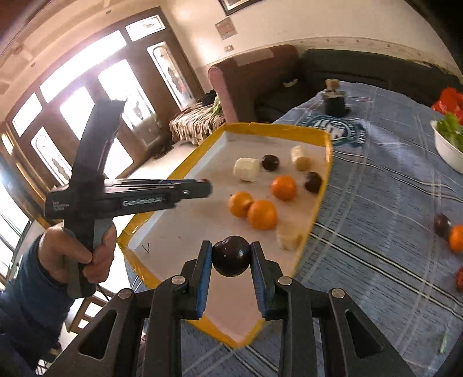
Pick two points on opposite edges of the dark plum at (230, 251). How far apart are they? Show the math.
True span: about 2.7 cm
Endpoints: (230, 236), (232, 277)
Span in pixels = sqrt((232 - 230)^2 + (277 - 236)^2) = 41 px
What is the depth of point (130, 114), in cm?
235.1
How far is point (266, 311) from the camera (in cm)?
6.5
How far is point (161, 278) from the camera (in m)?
0.214
